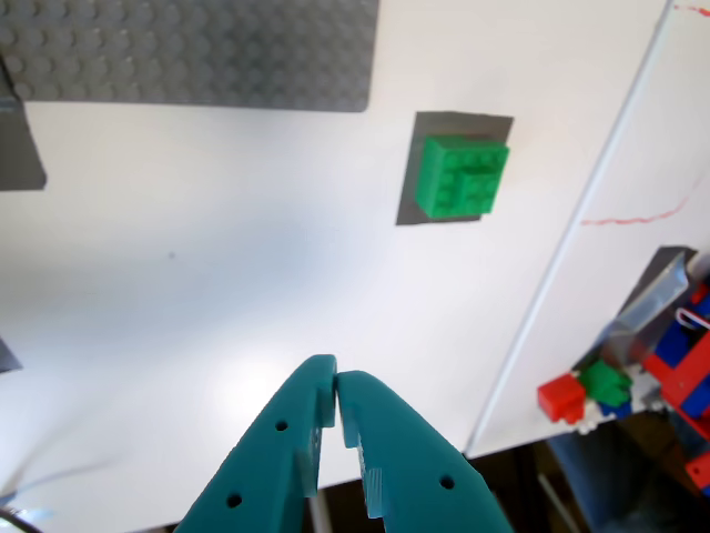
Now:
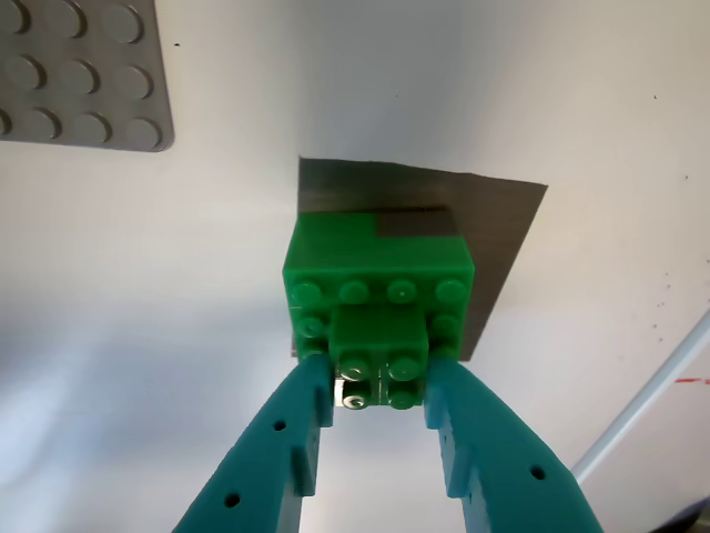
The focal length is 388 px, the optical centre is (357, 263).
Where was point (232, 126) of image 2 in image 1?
[393, 97]
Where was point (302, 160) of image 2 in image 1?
[417, 112]
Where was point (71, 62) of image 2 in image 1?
[341, 73]
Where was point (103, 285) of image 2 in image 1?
[315, 187]
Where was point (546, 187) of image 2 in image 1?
[516, 116]
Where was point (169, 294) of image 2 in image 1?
[345, 190]
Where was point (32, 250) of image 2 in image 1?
[288, 168]
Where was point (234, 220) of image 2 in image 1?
[385, 144]
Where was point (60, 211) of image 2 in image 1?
[309, 145]
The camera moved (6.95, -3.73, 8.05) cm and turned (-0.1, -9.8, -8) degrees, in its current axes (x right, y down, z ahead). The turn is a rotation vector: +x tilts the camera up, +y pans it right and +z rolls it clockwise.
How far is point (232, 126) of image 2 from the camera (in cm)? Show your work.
Match in image 1: (393, 97)
Lens distortion: small
With the camera's turn undone = (393, 97) rotated by (0.1, 9.8, 8) degrees = (486, 102)
Shift in x = 486 - 232 = 254 px
Pixels from centre = 486 - 357 = 129 px
Depth = (focal length * move right - pixels from centre * move ahead) / shift = (388 * 6.95 - 129 * 8.05) / 254 = (2696.6 - 1038.45) / 254 = 1658.15 / 254 = 6.5 cm
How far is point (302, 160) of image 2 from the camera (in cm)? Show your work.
Match in image 1: (417, 112)
Lens distortion: small
With the camera's turn undone = (417, 112) rotated by (0.1, 9.8, 8) degrees = (509, 119)
Shift in x = 509 - 302 = 207 px
Pixels from centre = 509 - 357 = 152 px
Depth = (focal length * move right - pixels from centre * move ahead) / shift = (388 * 6.95 - 152 * 8.05) / 207 = (2696.6 - 1223.6) / 207 = 1473 / 207 = 7.1 cm
